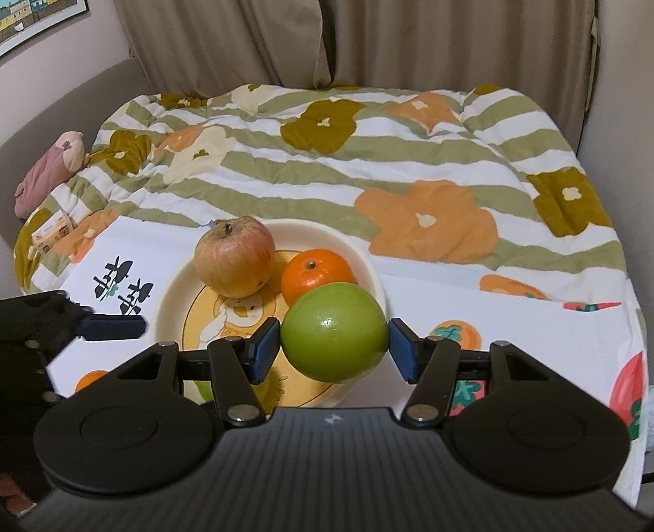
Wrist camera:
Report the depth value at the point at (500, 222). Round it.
Close to 52 cm.
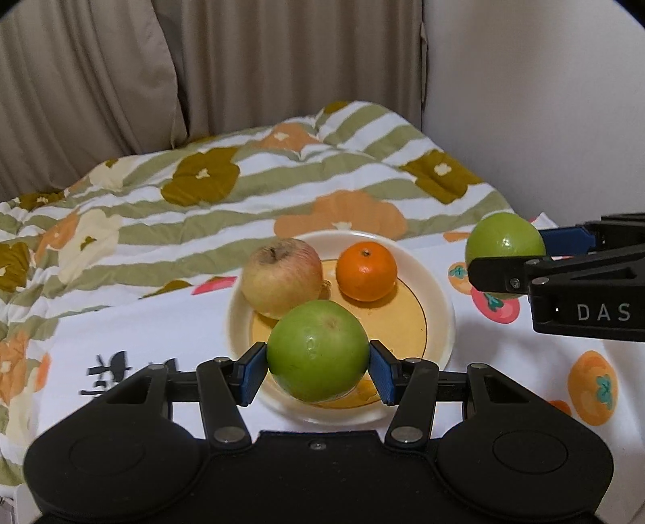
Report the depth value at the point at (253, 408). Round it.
Close to 23 cm.
